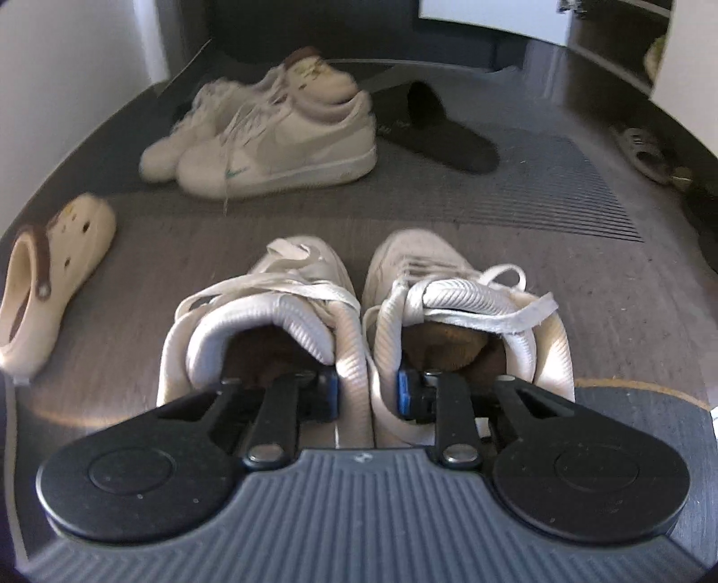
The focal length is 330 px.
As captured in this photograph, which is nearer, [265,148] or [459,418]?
[459,418]

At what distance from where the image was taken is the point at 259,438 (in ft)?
0.20

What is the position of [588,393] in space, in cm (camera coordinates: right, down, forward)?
(19.7, 9.9, 23.5)

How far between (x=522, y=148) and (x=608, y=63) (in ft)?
1.16

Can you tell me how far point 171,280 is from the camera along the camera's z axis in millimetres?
311

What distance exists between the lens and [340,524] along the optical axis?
1.66 inches

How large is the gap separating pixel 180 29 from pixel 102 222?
24.47 inches

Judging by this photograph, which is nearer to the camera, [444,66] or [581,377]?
[581,377]

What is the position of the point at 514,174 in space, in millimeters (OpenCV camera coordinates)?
(217, -156, 438)

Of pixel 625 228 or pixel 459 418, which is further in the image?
pixel 625 228

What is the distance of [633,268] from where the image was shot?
1.081 ft

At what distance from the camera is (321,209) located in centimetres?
37.7

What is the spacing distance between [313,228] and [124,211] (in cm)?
30.2

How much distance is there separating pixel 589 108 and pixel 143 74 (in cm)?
122.1

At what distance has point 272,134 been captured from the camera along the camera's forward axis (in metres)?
0.34

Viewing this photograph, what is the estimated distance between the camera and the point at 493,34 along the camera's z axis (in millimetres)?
733

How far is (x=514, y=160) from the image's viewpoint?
464mm
